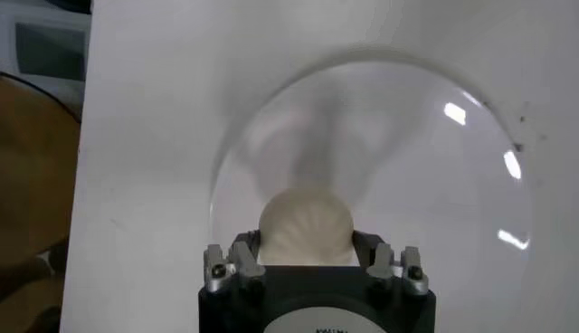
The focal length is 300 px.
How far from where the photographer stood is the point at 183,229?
298 millimetres

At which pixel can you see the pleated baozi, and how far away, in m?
(305, 224), 0.227 m

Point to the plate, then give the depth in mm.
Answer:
(434, 208), 309 mm

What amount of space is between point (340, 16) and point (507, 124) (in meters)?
0.210

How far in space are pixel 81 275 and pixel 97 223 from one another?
5.5 cm

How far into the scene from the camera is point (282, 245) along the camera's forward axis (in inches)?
8.91

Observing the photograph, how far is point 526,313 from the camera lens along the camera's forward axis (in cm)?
32.8

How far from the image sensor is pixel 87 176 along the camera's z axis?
288 millimetres

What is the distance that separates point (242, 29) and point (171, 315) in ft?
0.977

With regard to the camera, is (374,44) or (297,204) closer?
(297,204)

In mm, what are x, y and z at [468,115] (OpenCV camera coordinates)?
(171, -51, 286)

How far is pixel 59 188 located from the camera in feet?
3.317

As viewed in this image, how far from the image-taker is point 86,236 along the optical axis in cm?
29.2

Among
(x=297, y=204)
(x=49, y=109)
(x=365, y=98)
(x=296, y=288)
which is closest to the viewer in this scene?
(x=296, y=288)

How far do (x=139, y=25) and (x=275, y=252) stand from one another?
24.9 cm

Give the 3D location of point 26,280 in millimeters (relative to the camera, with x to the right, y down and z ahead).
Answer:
(-893, 379, 987)

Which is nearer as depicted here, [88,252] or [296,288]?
[296,288]

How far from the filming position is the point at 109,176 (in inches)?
11.42

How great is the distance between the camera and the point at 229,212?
0.279 metres
